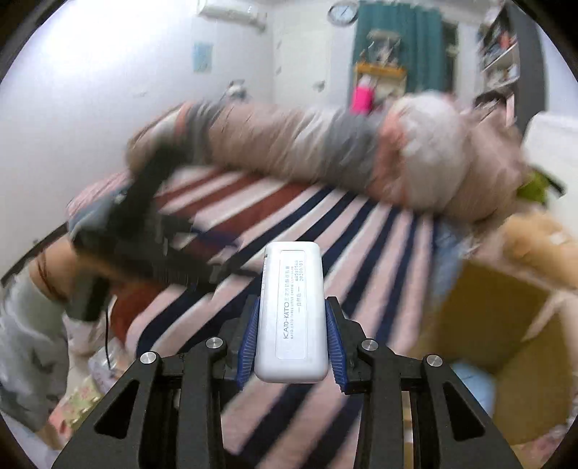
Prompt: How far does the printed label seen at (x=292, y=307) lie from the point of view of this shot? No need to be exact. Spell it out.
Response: eleven centimetres

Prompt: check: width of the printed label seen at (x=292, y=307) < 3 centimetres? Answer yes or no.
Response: yes

